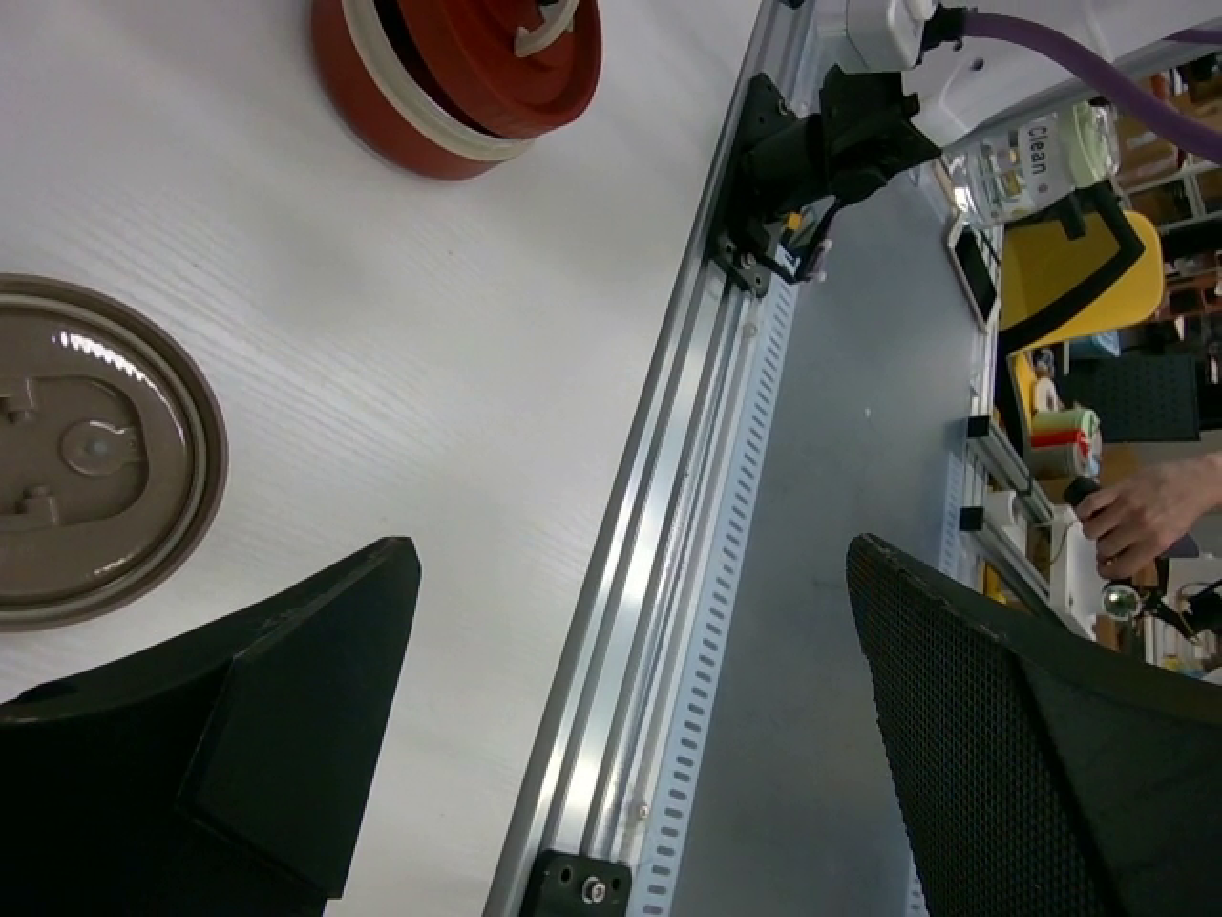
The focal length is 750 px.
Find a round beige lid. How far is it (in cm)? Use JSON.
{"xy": [111, 430], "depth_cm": 26.7}
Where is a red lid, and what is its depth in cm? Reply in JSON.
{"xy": [520, 96], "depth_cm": 32.8}
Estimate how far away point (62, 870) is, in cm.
6.3
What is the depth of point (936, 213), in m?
0.92
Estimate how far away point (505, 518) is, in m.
0.40
